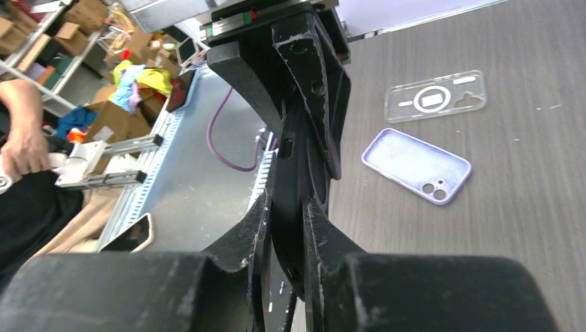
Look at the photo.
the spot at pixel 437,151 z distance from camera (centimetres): 45.0
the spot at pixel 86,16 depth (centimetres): 315.7
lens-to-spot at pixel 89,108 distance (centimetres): 224.3
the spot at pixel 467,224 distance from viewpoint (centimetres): 38.4
